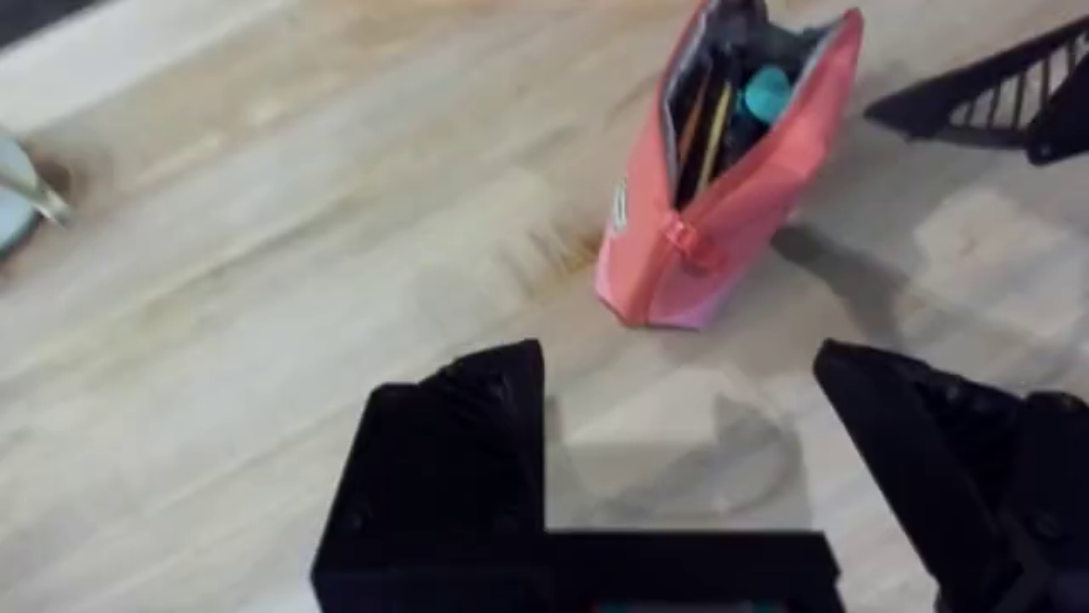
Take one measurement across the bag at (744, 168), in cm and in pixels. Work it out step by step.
True size ≈ 10.1 cm
Edges: (645, 128), (800, 191)
Apparent size = sqrt((800 - 645)^2 + (191 - 128)^2) = 167 px
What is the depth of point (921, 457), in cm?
16.4
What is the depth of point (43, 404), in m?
0.418
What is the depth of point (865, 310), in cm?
40.2
